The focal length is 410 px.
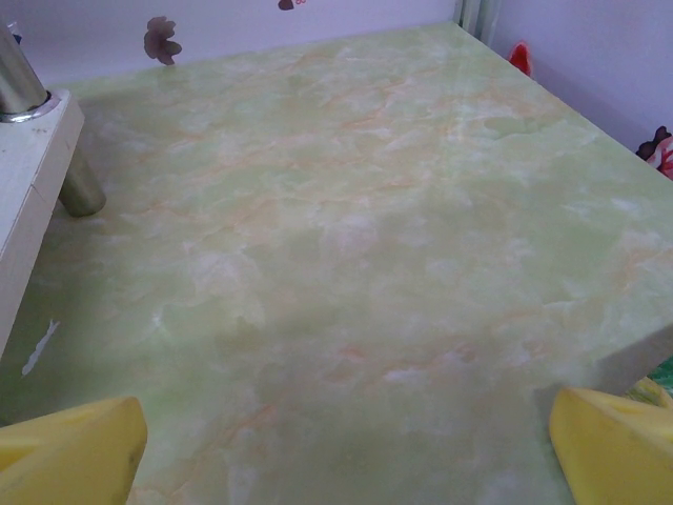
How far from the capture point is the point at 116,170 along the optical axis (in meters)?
0.28

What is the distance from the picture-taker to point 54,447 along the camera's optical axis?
0.07m

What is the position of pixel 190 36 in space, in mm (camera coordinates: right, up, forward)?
(-140, 204, 382)

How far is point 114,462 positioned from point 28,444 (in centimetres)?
1.8

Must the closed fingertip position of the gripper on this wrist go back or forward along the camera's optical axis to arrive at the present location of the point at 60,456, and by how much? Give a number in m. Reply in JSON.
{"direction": "back", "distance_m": 0.025}

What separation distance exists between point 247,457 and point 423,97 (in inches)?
11.32

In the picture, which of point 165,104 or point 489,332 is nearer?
point 489,332

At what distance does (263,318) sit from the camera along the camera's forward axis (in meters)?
0.20

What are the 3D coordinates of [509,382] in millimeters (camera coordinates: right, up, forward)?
(71, -54, 169)

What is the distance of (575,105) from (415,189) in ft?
0.67

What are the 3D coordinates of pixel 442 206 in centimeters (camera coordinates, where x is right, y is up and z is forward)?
(6.1, 2.7, 24.2)

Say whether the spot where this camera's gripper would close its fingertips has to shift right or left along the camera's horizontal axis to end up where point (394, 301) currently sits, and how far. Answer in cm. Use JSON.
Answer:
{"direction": "right", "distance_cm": 2.5}

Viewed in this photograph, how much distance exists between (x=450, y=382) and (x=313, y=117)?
22.6cm

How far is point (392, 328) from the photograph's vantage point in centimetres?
18.9

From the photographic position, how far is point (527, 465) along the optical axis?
5.83 inches

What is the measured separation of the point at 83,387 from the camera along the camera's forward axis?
175 millimetres

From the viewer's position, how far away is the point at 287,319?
19.4cm

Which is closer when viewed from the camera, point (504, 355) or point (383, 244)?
point (504, 355)

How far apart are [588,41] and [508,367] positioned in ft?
0.96

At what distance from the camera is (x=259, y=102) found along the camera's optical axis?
33.5 cm

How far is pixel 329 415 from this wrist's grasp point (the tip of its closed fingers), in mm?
76

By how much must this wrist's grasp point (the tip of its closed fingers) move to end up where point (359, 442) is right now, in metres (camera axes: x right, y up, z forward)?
(0.006, -0.036, 0.063)

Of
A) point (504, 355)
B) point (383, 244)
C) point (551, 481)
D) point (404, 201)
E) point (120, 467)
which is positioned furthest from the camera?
point (404, 201)

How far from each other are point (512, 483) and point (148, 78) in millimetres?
409

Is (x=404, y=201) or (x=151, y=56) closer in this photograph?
(x=404, y=201)

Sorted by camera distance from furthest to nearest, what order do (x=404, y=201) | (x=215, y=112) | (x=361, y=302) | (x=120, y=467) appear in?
1. (x=215, y=112)
2. (x=404, y=201)
3. (x=361, y=302)
4. (x=120, y=467)

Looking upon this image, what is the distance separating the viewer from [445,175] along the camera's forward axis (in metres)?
0.26
